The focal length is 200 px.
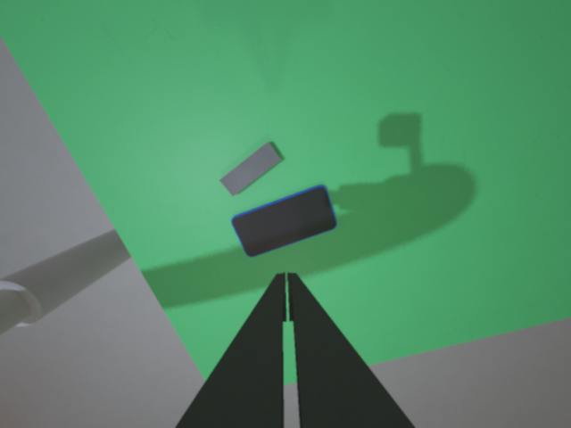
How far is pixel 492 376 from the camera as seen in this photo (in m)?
1.536

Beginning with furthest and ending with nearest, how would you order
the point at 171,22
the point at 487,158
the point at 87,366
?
the point at 87,366 → the point at 487,158 → the point at 171,22

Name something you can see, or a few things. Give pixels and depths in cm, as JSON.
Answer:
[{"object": "phone", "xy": [285, 221], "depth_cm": 30.1}, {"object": "block", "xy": [250, 168], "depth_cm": 27.1}]

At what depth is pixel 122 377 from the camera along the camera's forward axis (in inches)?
57.71

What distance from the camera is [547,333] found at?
141.9 cm

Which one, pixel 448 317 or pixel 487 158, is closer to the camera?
pixel 487 158

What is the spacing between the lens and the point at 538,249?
13.06 inches

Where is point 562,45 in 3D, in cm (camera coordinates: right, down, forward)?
(35.0, -21.3, 24.9)

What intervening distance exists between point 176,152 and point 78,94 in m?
0.135

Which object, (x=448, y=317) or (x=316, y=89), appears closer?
(x=316, y=89)

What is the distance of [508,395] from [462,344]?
75.4 centimetres

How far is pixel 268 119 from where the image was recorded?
0.267 meters

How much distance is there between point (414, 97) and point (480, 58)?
0.292 feet

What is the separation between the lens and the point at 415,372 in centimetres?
150.6

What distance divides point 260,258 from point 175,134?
0.220 meters

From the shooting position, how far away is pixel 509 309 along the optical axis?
0.367 metres

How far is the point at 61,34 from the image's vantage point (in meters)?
0.237

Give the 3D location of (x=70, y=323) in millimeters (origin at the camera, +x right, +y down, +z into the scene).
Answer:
(-1433, 730, 1317)
